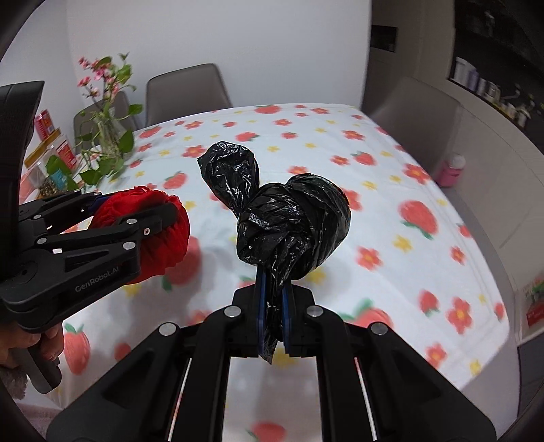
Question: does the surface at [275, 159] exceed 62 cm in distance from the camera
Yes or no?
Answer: No

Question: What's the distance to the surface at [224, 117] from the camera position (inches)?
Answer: Roughly 21.5 in.

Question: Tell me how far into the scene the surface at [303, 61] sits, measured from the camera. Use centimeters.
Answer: I'd estimate 88.0 cm.

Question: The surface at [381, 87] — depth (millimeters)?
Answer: About 2106 mm.

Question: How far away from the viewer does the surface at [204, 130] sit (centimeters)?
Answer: I'd say 49.4 cm.

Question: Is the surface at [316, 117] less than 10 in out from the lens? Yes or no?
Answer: No

